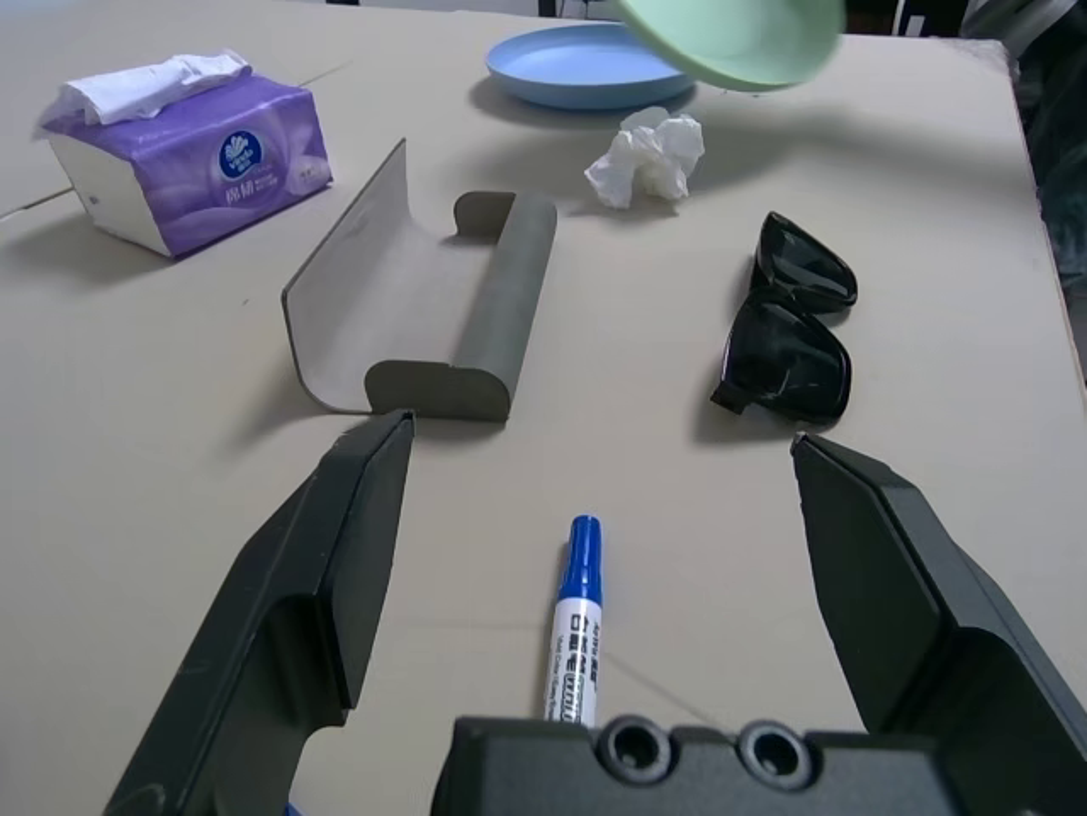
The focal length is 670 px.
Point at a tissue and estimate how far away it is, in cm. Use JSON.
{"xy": [654, 152], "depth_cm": 38.9}
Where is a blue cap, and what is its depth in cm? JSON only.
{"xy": [583, 582], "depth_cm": 20.6}
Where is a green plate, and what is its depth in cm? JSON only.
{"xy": [734, 43], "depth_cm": 45.1}
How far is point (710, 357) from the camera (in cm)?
30.1
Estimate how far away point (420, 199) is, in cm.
42.7
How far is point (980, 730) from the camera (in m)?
0.078
